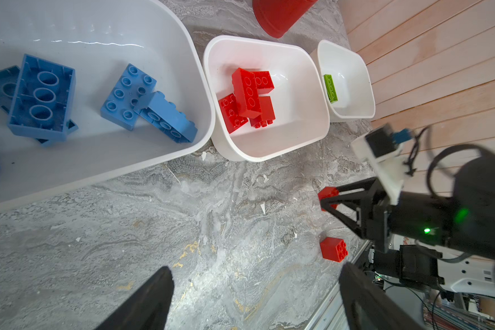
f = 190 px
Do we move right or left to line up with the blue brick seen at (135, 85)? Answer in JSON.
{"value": "left"}
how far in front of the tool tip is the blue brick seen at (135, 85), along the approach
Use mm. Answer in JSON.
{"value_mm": 172}
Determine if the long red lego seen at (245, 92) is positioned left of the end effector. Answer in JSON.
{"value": true}
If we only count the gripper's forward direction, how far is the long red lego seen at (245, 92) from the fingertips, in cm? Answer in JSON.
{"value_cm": 22.8}
